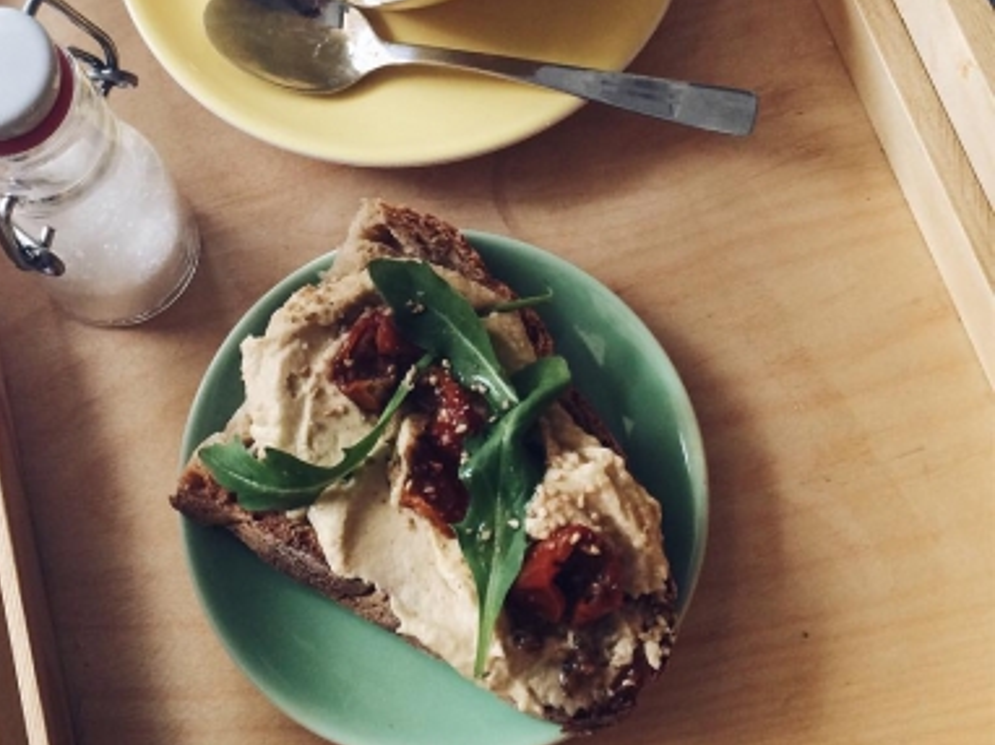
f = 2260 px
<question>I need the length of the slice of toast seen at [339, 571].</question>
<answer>123 mm</answer>
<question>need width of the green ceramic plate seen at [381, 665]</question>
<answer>126 mm</answer>
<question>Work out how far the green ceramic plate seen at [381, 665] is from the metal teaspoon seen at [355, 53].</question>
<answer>157 mm</answer>
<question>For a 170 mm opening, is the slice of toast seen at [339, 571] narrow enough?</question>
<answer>yes</answer>
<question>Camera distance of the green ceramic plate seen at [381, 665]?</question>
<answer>539 mm</answer>
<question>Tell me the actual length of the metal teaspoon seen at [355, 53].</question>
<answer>146 mm</answer>
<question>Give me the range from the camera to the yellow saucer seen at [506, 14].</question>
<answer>596 mm</answer>
